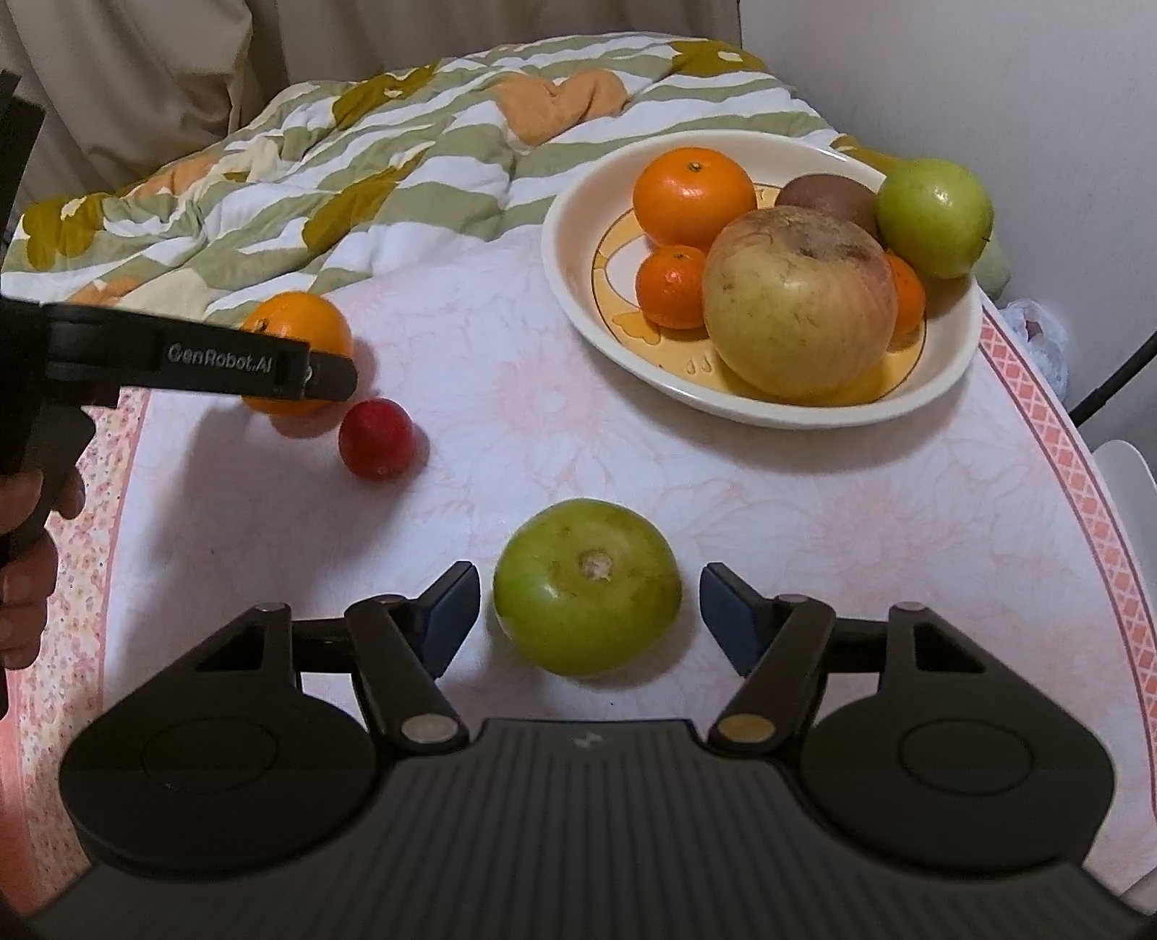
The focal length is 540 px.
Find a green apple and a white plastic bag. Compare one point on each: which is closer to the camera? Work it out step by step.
Green apple: at (588, 588), depth ≈ 13.1 cm
White plastic bag: at (1038, 331), depth ≈ 51.6 cm
Compare the depths: 13.1 < 51.6
Answer: green apple
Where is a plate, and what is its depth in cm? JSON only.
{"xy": [596, 246], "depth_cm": 25.1}
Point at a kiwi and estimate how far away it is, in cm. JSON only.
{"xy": [829, 194], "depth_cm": 21.1}
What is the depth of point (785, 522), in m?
0.181
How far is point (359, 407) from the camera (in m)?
0.195
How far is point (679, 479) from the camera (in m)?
0.194
